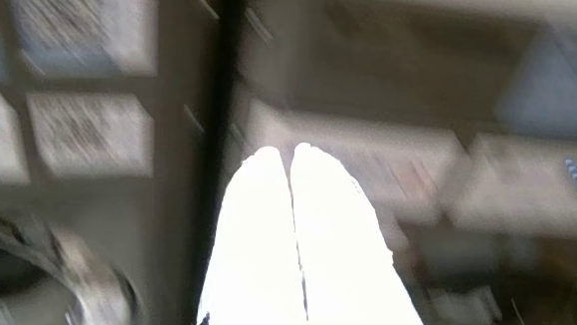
distance from camera to pixel 124,285? Give it in centimetres. Leave out the unit.
82.9
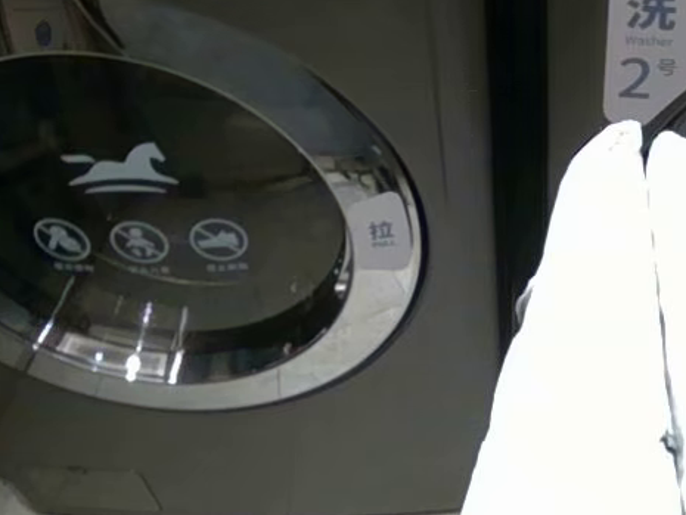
distance from camera to pixel 207,254? Give it in centimetres. Leave out the unit.
100.8
